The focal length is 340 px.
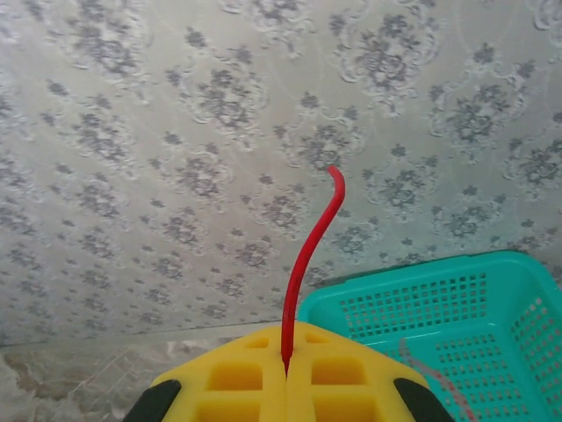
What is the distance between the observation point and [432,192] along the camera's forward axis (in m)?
0.31

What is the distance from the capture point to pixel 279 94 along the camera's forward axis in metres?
0.25

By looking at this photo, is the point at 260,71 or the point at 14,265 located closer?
the point at 260,71

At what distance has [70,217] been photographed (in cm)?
36.6

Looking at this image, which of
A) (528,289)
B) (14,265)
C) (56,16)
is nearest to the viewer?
(56,16)

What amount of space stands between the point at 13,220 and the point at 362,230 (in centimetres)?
37.9

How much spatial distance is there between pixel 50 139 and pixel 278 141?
0.633 ft

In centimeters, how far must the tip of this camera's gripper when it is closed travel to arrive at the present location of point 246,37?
19.4

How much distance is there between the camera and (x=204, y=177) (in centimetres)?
31.2

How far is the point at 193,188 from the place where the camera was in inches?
12.74

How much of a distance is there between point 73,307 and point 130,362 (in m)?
0.13

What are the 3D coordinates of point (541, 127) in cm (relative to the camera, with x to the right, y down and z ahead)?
(19.7, -6.3, 25.8)

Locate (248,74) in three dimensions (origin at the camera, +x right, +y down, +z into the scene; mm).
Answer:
(-24, -95, 236)

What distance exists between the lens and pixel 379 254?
39.2 centimetres

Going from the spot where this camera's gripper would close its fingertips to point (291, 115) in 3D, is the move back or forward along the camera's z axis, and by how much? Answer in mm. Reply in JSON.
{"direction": "forward", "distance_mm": 166}

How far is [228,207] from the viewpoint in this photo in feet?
1.12

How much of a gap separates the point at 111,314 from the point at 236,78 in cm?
47.1

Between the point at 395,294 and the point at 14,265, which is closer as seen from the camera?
the point at 395,294

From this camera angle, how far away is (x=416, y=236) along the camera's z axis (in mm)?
364

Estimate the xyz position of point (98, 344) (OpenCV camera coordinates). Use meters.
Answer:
(-0.326, 0.236, 0.603)

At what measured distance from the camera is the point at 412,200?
323 mm

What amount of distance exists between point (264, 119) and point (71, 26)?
0.453ft

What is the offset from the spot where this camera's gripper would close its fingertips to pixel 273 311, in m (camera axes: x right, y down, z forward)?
(-0.014, 0.115, 0.422)

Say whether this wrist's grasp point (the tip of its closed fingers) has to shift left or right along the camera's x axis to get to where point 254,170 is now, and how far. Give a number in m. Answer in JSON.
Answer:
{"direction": "left", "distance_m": 0.026}

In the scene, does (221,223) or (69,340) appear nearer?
(221,223)

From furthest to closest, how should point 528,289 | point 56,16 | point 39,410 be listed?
point 39,410 → point 528,289 → point 56,16

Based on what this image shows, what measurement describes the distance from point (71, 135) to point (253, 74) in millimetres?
165
